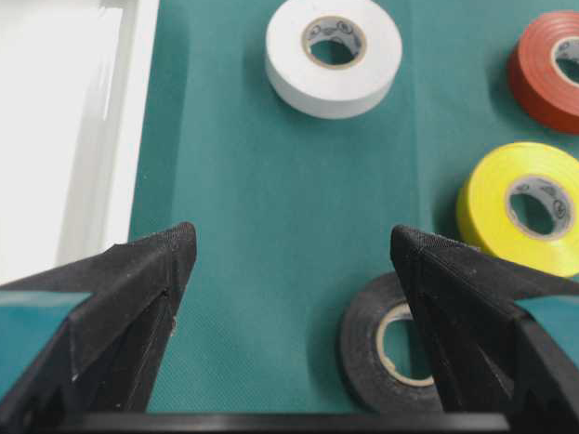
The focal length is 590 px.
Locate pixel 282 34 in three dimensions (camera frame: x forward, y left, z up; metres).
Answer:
(0.325, 0.004, 0.100)

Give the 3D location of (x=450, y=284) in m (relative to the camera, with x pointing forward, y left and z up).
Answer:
(0.120, -0.033, -0.014)

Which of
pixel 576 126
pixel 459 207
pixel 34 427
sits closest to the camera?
pixel 34 427

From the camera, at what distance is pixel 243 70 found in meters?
0.335

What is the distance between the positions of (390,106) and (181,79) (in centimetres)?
11.8

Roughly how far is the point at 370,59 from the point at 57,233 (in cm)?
18.7

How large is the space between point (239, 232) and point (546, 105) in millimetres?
183

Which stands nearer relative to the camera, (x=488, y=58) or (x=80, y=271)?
(x=80, y=271)

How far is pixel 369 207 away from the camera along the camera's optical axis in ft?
1.017

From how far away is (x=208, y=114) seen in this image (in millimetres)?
322

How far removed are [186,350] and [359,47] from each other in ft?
0.618

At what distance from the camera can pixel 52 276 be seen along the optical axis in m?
0.115

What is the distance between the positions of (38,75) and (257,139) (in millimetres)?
125

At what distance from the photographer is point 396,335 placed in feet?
0.938

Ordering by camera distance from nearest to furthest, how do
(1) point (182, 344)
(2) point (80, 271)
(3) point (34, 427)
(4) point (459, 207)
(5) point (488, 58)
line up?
(3) point (34, 427) → (2) point (80, 271) → (1) point (182, 344) → (4) point (459, 207) → (5) point (488, 58)

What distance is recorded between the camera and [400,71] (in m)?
0.344

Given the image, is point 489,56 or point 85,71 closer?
point 85,71

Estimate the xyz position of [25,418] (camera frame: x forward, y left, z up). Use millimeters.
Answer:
(86, 39, -30)

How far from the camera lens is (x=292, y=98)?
32.3cm

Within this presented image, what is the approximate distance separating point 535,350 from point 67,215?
0.832 ft

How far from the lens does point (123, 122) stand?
27.0 cm

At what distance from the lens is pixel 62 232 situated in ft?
0.949

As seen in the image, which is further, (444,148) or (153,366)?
(444,148)
